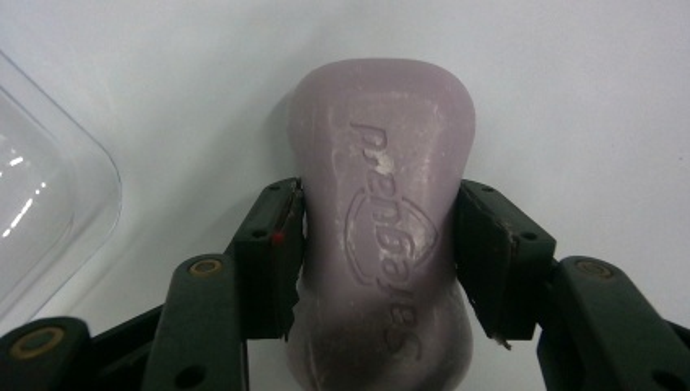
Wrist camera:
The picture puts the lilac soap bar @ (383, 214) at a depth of 8 centimeters.
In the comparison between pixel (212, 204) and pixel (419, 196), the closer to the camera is pixel (419, 196).
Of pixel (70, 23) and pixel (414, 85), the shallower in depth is pixel (414, 85).
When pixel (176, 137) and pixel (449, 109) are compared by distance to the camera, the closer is pixel (449, 109).
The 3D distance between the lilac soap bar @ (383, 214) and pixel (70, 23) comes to 12 centimeters.
